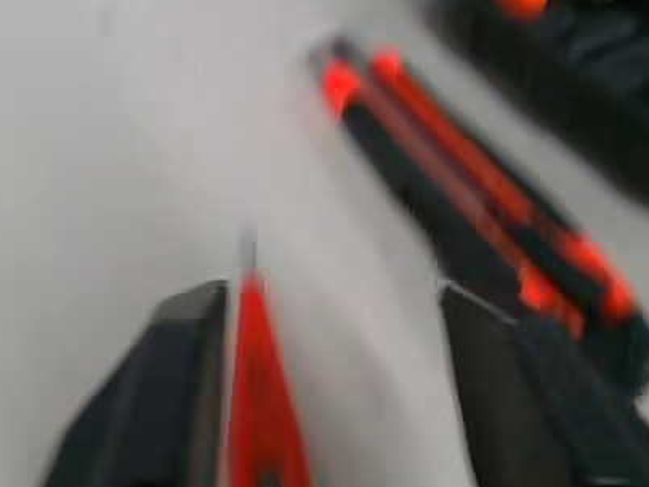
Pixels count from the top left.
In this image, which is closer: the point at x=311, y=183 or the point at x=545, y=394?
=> The point at x=545, y=394.
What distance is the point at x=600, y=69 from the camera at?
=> About 200 millimeters.
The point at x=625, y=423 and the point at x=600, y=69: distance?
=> About 158 millimeters.
